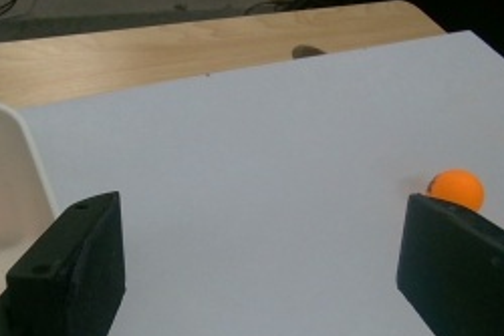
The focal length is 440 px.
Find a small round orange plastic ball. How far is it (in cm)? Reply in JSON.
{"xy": [456, 188], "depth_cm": 32.4}
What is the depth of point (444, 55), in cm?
50.3
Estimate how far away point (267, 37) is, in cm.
48.1
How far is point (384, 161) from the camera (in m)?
0.372
